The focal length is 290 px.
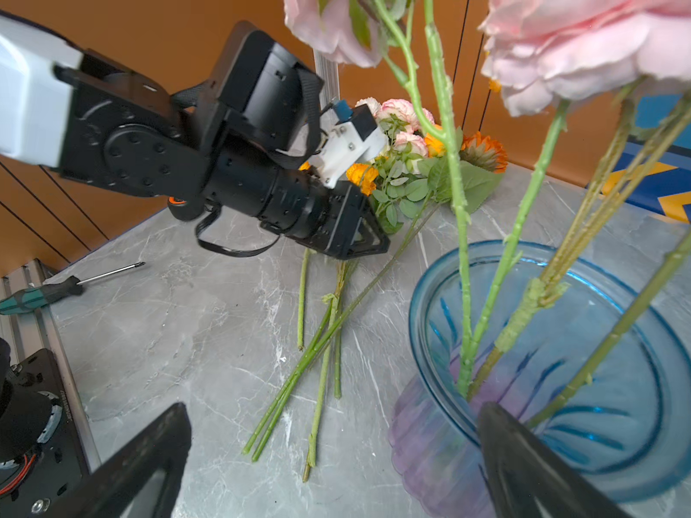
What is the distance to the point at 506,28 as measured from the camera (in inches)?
3.91

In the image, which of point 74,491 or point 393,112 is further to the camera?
point 393,112

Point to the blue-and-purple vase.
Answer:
(435, 448)

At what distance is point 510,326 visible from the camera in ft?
0.512

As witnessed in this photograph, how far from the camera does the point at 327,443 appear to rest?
0.298 metres

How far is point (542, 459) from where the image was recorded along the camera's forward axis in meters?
0.071

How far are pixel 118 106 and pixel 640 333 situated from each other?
0.271 m

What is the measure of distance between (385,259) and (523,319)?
0.287 m

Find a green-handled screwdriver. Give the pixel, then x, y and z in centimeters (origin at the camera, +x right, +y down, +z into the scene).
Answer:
(40,296), at (-45.4, 5.2, 41.3)

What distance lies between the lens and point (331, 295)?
0.368m

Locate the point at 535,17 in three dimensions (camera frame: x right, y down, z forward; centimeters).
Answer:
(5.9, -7.0, 9.1)

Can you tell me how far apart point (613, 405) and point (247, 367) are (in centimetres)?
32.7

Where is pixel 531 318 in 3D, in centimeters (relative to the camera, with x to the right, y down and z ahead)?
(9.7, 2.9, 15.8)

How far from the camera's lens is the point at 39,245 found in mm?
491

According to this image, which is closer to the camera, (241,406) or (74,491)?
(74,491)

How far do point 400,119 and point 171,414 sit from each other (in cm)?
54.1

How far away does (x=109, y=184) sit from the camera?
6.63 inches

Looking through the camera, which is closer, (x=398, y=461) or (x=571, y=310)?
(x=571, y=310)

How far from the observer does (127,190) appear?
0.573ft
